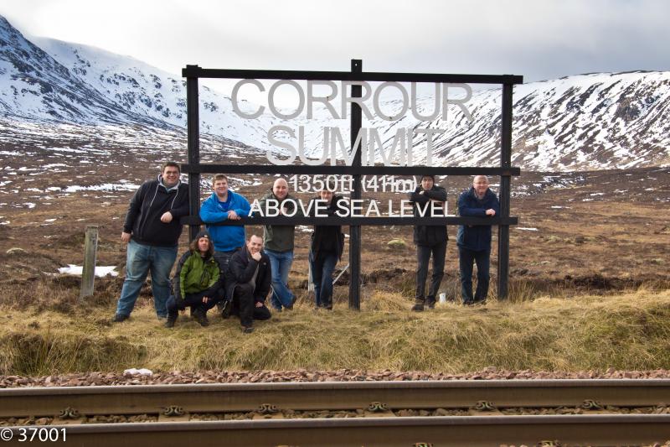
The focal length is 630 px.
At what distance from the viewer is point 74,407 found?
508 cm

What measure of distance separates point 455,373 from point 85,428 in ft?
12.0

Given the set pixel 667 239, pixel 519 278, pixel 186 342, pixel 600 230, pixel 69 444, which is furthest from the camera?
pixel 600 230

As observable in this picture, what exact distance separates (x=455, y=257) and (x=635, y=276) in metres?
6.80

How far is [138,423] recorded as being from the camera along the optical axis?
181 inches

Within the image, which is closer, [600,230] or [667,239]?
[667,239]

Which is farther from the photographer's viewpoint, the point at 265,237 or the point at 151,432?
the point at 265,237

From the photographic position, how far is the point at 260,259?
746cm

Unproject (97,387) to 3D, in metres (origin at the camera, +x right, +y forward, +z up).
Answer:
(-1.93, 5.12, -1.33)

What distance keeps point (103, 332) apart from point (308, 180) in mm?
3174

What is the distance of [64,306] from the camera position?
8.27 m

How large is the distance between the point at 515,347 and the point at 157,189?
476 centimetres

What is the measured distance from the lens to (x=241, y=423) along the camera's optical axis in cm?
452

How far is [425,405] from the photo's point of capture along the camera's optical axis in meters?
5.24

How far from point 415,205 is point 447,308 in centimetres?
148

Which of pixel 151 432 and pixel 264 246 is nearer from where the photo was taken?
pixel 151 432

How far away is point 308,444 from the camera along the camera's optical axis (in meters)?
4.53

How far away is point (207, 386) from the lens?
17.0ft

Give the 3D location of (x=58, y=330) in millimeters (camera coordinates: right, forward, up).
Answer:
(-3039, 6914, -1168)

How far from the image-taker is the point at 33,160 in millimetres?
70562

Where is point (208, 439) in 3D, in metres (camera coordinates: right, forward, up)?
(-0.90, 4.51, -1.55)

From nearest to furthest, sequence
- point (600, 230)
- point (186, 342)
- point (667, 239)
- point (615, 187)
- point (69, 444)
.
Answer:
point (69, 444) → point (186, 342) → point (667, 239) → point (600, 230) → point (615, 187)

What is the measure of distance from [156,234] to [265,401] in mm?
3439
